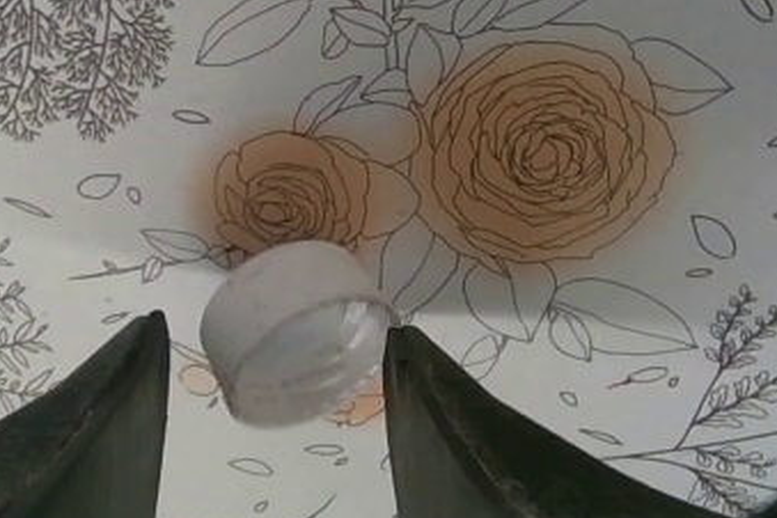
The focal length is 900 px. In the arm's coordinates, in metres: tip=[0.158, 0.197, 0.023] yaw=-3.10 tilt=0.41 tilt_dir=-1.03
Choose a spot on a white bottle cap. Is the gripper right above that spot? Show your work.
White bottle cap: pixel (294, 328)
Where the gripper would land: (275, 343)
Error right in the picture: about 0.004 m
Error up in the picture: about 0.007 m
Picture right, in the arm's axes = (cos(yaw), sin(yaw)) = (cos(-3.10), sin(-3.10)) = (-0.999, -0.042)
Picture up, in the arm's axes = (-sin(yaw), cos(yaw)) = (0.042, -0.999)
Move = error right * picture right + error up * picture up = 0.004 * (-0.999, -0.042) + 0.007 * (0.042, -0.999) = (-0.004, -0.007) m
Goal = tip + move = (0.158, 0.197) + (-0.004, -0.007) = (0.154, 0.190) m
Distance to move = sqrt((-0.004)^2 + (-0.007)^2) = 0.008 m
Lined up (within 0.02 m)? 0.008 < 0.02, so yes
